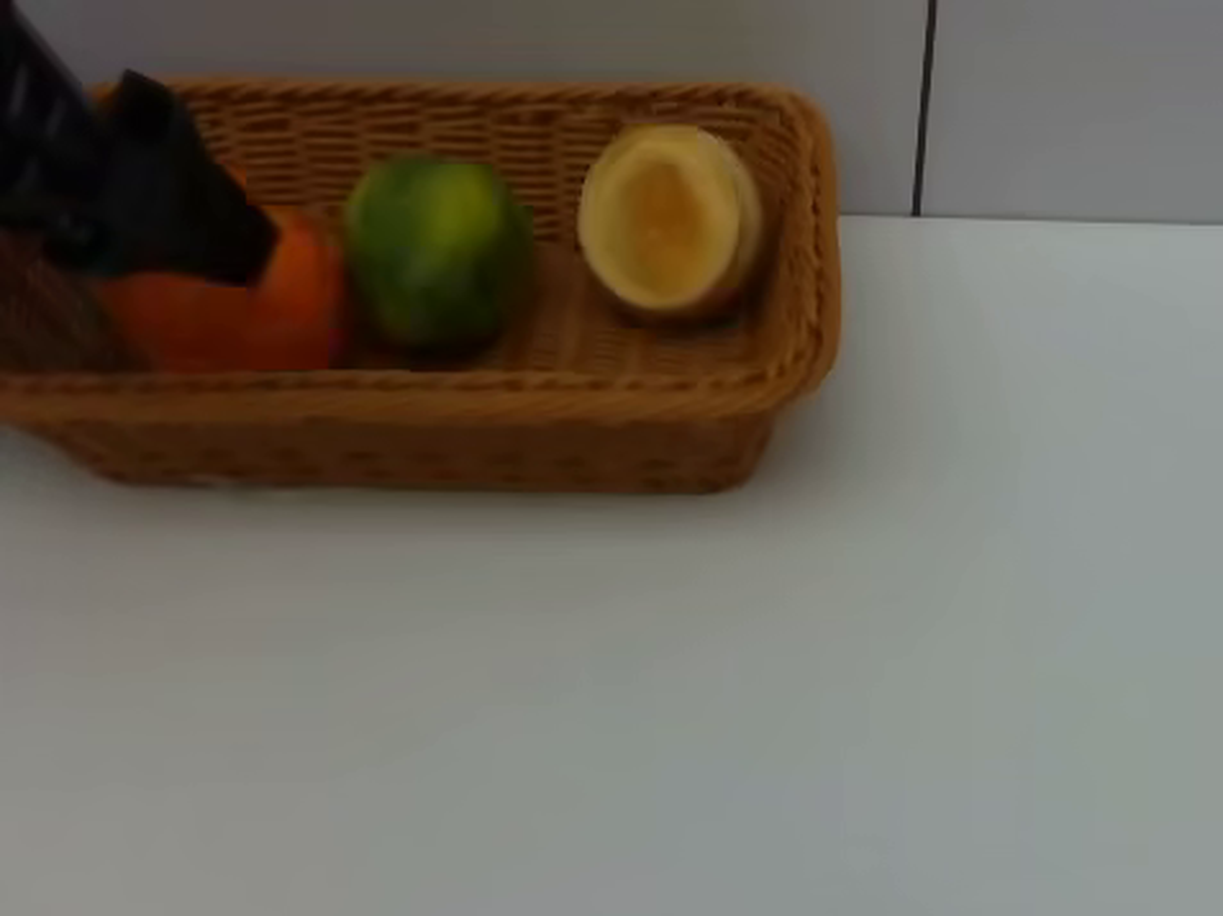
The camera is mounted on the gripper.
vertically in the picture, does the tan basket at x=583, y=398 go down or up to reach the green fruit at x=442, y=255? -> up
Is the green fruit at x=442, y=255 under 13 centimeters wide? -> yes
